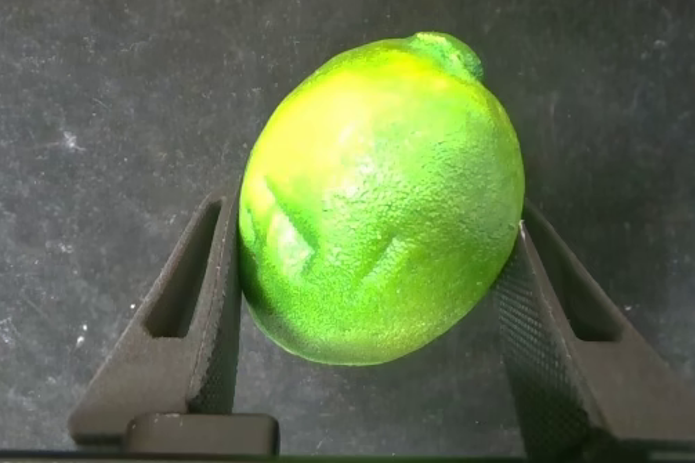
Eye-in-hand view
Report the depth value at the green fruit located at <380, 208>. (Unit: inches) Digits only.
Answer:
3.4
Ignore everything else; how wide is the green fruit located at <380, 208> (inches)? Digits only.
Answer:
2.5
